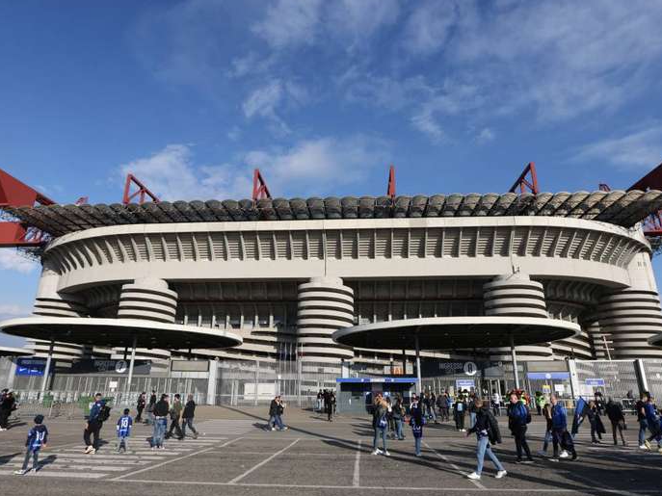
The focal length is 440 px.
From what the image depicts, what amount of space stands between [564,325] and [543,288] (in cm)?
2067

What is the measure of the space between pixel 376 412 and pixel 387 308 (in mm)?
39777

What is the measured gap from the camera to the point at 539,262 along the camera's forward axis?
4462 centimetres

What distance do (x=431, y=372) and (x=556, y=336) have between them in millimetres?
9671

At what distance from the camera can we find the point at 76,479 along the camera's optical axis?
30.1 feet

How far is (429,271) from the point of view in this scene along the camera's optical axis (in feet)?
149

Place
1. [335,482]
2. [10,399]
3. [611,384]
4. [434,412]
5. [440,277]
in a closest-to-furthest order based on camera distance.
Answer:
1. [335,482]
2. [10,399]
3. [434,412]
4. [611,384]
5. [440,277]

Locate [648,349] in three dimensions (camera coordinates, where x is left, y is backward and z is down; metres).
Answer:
(-33.75, -46.75, 10.73)

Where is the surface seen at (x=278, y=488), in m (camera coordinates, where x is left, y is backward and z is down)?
(0.97, -8.47, 4.52)

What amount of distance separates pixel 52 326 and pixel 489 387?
3182 centimetres

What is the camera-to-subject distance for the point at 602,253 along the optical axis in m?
46.1

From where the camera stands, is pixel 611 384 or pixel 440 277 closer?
pixel 611 384

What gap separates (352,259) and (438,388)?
62.7 ft

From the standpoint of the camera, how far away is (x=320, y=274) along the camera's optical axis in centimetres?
4669

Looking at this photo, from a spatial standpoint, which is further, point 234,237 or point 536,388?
point 234,237

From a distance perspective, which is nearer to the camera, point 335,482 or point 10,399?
point 335,482

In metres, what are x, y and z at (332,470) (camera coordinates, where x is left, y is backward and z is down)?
(-0.05, -10.49, 5.19)

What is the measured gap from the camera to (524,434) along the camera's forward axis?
11.3m

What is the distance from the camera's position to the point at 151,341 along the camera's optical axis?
40574 millimetres

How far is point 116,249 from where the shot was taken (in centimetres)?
4918

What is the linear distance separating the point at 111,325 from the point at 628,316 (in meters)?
50.5

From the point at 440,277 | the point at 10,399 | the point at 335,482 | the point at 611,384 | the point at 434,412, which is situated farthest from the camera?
the point at 440,277

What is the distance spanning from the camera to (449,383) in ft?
99.7
